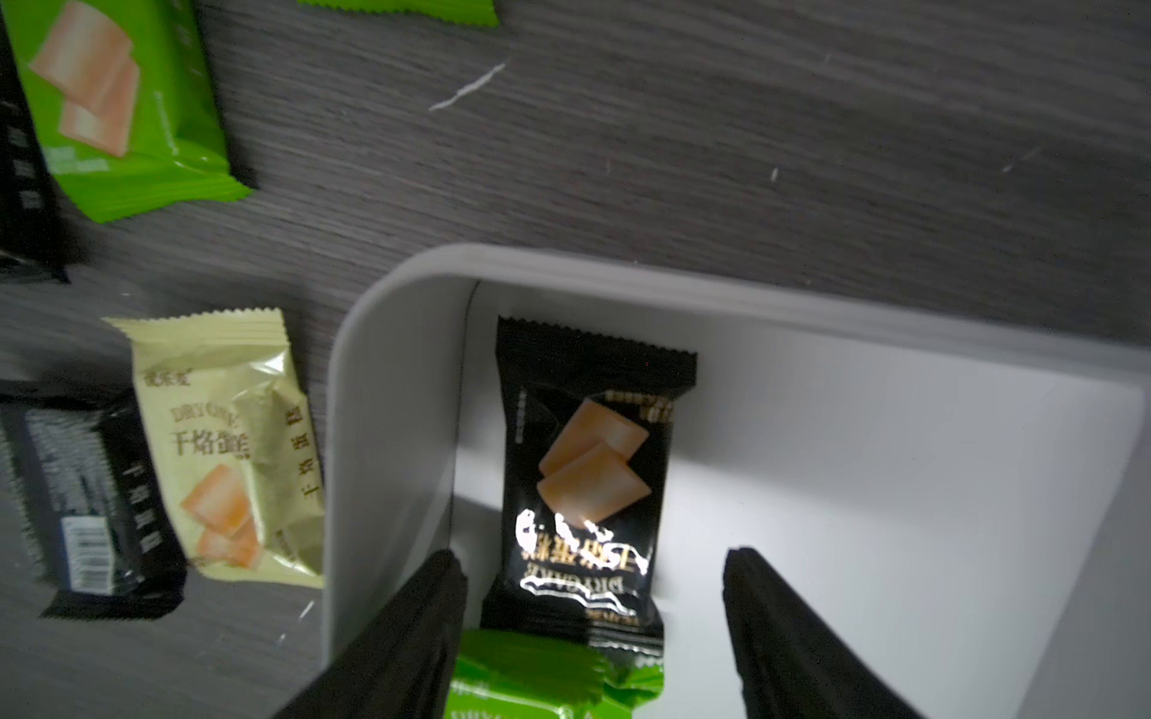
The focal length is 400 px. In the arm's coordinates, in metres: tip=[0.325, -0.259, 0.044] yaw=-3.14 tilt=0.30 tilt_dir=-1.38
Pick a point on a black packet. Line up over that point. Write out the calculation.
Black packet: pixel (585, 474)
Where the gripper would land: (583, 539)
Offset right in the image ≈ 0.001 m
Offset up in the image ≈ 0.018 m
Image right, in the arm's axes = (cos(yaw), sin(yaw)) = (cos(-3.14), sin(-3.14)) = (-1.000, -0.002)
Image up, in the arm's axes = (-sin(yaw), cos(yaw)) = (0.002, -1.000)
Move = offset right × image right + offset up × image up = 0.001 × (-1.000, -0.002) + 0.018 × (0.002, -1.000) = (-0.001, -0.018) m
Goal = tip + move = (0.325, -0.259) + (-0.001, -0.018) = (0.324, -0.277) m
Length of the move = √((-0.001)² + (-0.018)²) = 0.018 m
Lined up before the move (within 0.02 m)? 0.018 < 0.02, so yes
